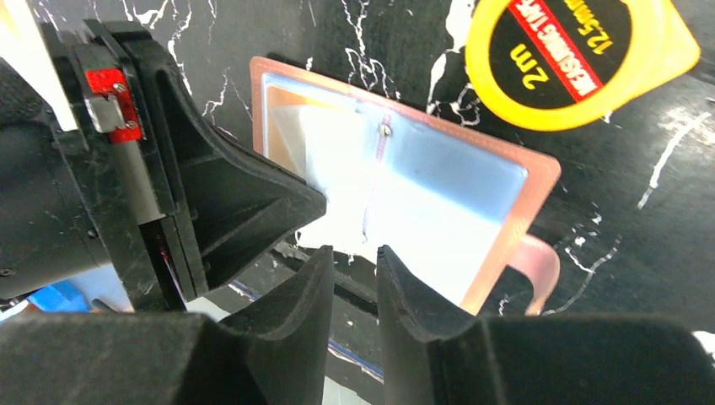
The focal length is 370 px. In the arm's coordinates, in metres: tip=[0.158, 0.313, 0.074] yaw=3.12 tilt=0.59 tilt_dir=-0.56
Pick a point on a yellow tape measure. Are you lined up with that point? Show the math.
Yellow tape measure: at (567, 56)
Spot straight below the gripper: (407, 191)
Error right in the picture ≈ 0.055 m
Error up in the picture ≈ 0.074 m
Picture right, in the arm's axes = (cos(yaw), sin(yaw)) = (cos(3.12), sin(3.12)) = (-1.000, 0.022)
Picture up, in the arm's axes = (-sin(yaw), cos(yaw)) = (-0.022, -1.000)
Move = error right * picture right + error up * picture up = 0.055 * (-1.000, 0.022) + 0.074 * (-0.022, -1.000) = (-0.057, -0.073) m
New position = tip + move = (0.158, 0.313) + (-0.057, -0.073) = (0.101, 0.240) m
Length of the move = sqrt((-0.057)^2 + (-0.073)^2) = 0.093 m
Lined up (within 0.02 m)? 0.093 >= 0.02, so no
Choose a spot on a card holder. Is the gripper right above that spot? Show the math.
Card holder: at (435, 190)
Spot straight below the gripper: (407, 191)
Error right in the picture ≈ 0.014 m
Error up in the picture ≈ 0.005 m
Picture right, in the arm's axes = (cos(yaw), sin(yaw)) = (cos(3.12), sin(3.12)) = (-1.000, 0.022)
Picture up, in the arm's axes = (-sin(yaw), cos(yaw)) = (-0.022, -1.000)
Move = error right * picture right + error up * picture up = 0.014 * (-1.000, 0.022) + 0.005 * (-0.022, -1.000) = (-0.014, -0.005) m
New position = tip + move = (0.158, 0.313) + (-0.014, -0.005) = (0.144, 0.308) m
Length of the move = sqrt((-0.014)^2 + (-0.005)^2) = 0.015 m
Lined up (within 0.02 m)? 0.015 < 0.02, so yes
